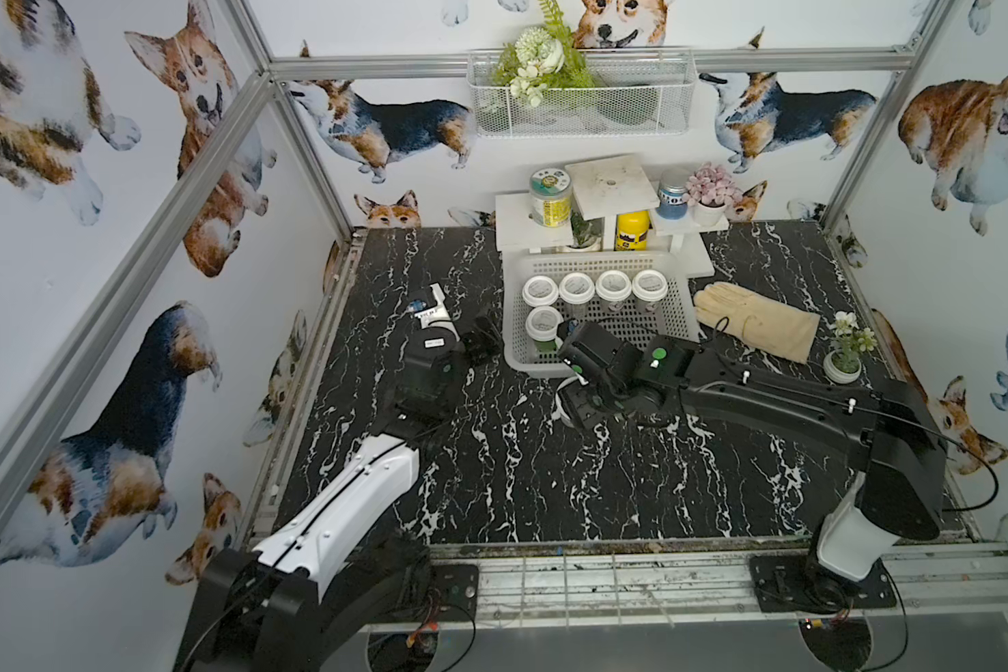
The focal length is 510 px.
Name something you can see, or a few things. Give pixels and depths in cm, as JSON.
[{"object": "beige work glove", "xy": [744, 311], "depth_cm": 107.7}, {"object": "white plastic perforated basket", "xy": [677, 319], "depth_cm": 98.7}, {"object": "yellow jar on shelf", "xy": [632, 230], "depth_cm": 109.9}, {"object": "small green plant under shelf", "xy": [584, 231], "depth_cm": 112.4}]
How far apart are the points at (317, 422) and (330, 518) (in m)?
0.515
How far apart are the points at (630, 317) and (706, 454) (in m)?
0.304
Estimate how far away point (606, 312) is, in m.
1.069
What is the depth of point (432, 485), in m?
0.857
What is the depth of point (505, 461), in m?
0.884
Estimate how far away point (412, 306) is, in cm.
69.6
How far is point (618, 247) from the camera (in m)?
1.143
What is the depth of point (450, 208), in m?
1.238
